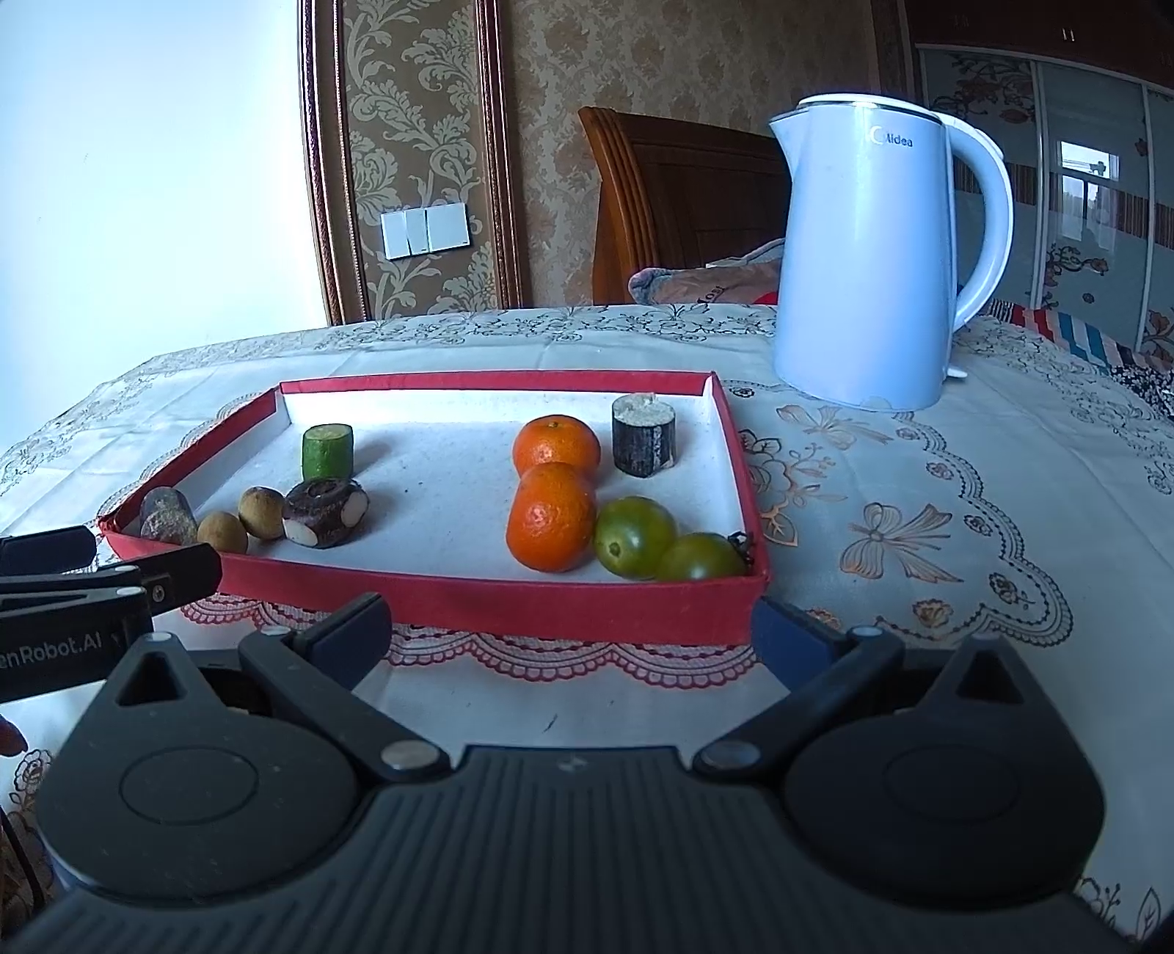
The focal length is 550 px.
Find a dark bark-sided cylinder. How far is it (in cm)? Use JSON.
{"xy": [642, 422], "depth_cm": 27.7}
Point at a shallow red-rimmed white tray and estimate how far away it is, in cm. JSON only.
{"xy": [434, 439], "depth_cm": 34.2}
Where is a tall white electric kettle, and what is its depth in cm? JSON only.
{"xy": [870, 299], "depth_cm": 33.4}
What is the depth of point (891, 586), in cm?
19.9
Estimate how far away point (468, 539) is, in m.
0.249
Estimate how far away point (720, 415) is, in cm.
29.5
